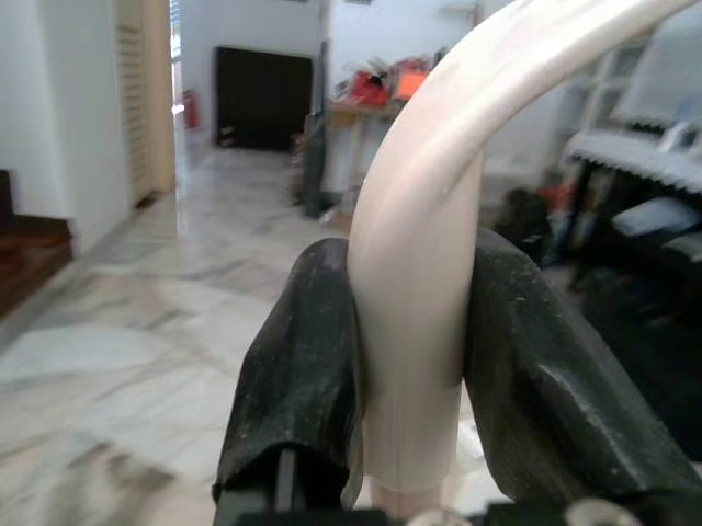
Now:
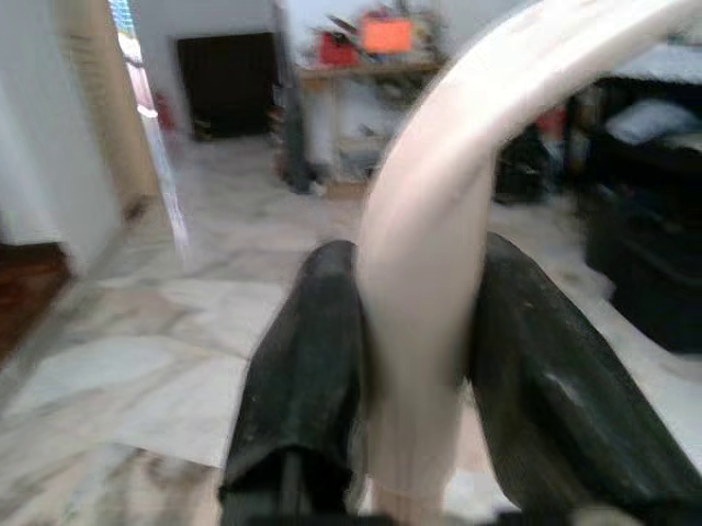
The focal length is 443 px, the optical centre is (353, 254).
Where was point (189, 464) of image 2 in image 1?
[150, 468]
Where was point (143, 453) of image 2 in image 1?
[105, 449]
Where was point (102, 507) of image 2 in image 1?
[53, 497]
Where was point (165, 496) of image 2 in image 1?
[120, 498]
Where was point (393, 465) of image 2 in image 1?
on the gripper
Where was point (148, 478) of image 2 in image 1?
[106, 476]
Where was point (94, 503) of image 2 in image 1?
[47, 491]
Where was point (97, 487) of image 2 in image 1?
[52, 475]
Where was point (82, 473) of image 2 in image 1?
[41, 458]
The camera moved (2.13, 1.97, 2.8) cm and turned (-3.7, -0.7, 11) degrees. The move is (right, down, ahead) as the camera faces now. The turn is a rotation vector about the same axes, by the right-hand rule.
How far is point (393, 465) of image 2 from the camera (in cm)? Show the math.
Same point in image 1: it moves with the camera, so can't triangulate
Depth by eye ~ 9.2 cm
